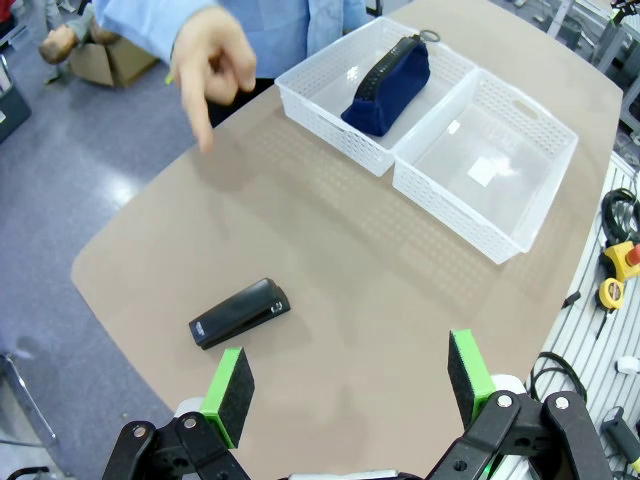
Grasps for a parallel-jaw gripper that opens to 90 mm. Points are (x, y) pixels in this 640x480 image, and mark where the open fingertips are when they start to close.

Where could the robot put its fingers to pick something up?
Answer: [[231, 289], [253, 337]]

